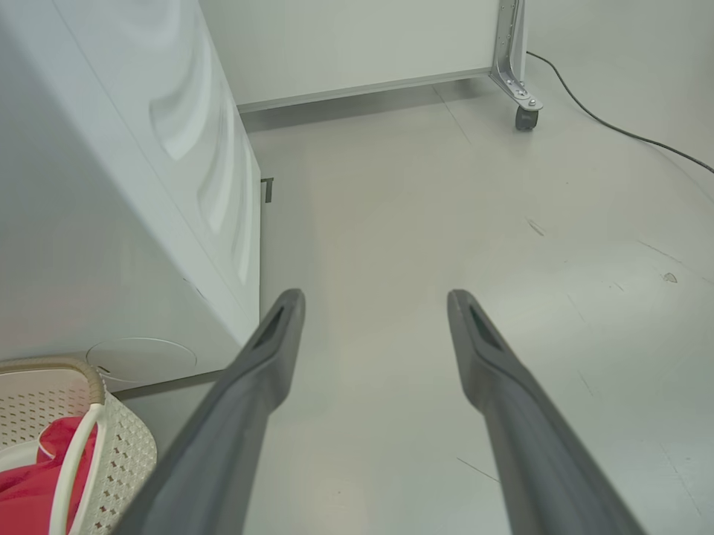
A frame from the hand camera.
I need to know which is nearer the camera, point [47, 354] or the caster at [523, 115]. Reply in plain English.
Looking at point [47, 354] and the caster at [523, 115], what sits nearer the lens is point [47, 354].
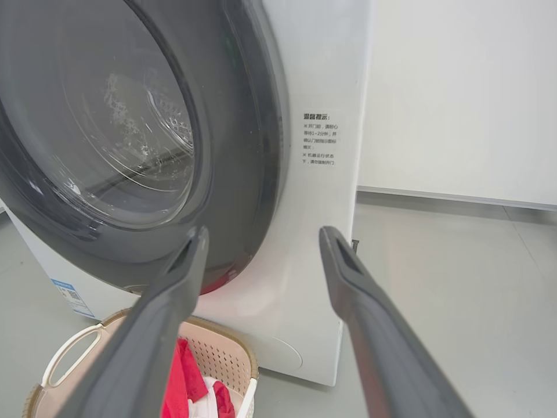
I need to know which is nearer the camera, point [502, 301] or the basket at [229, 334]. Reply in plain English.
Looking at point [502, 301] and the basket at [229, 334], what sits nearer the lens is the basket at [229, 334].
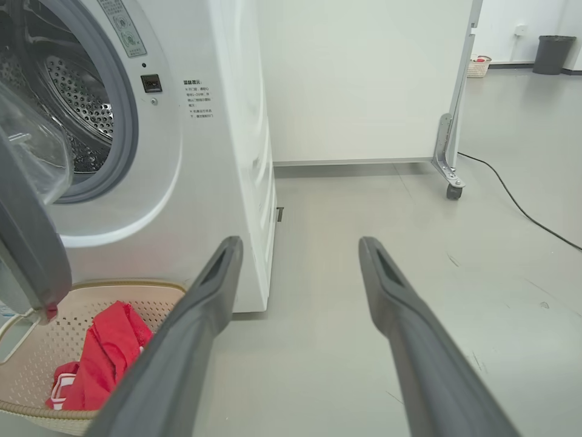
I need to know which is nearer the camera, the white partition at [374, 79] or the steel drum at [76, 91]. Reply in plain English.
Looking at the white partition at [374, 79] and the steel drum at [76, 91], what sits nearer the lens is the steel drum.
